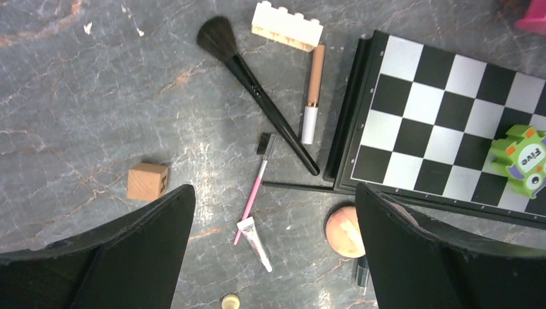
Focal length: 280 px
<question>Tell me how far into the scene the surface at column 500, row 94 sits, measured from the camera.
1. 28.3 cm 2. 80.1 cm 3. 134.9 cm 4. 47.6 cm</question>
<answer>1</answer>
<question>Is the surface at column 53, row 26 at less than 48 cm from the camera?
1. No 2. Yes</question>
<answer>2</answer>
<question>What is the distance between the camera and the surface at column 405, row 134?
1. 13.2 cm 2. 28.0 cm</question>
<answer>2</answer>
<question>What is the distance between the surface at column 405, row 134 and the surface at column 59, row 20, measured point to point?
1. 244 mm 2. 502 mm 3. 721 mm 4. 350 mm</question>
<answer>4</answer>
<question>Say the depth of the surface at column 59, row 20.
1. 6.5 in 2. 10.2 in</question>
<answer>2</answer>
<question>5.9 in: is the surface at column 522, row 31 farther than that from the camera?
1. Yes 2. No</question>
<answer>1</answer>
